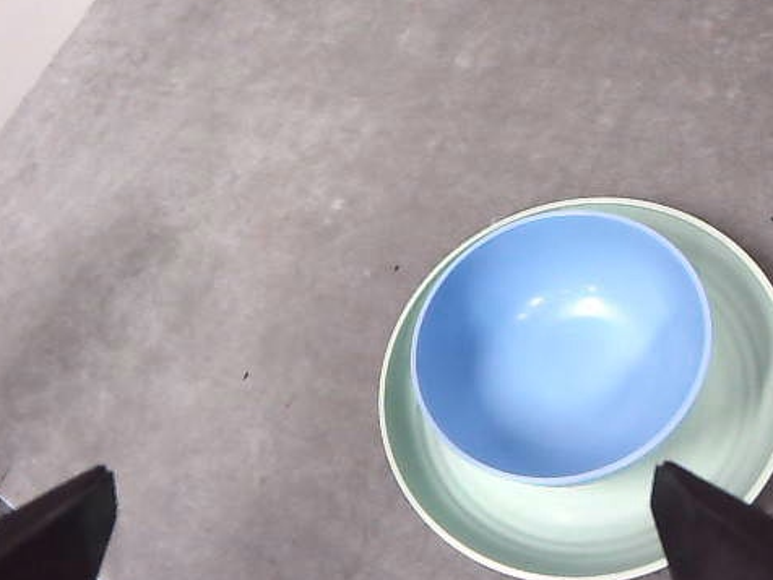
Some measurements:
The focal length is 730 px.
- Which way should I jog the tool to line it up with the plate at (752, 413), left or right?
- Right.
- The bowl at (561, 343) closer than 0.6 meters to the fingertips?
- Yes.
- What's the forward offset of the plate from the fingertips along the tool axis?
- 0.189 meters.
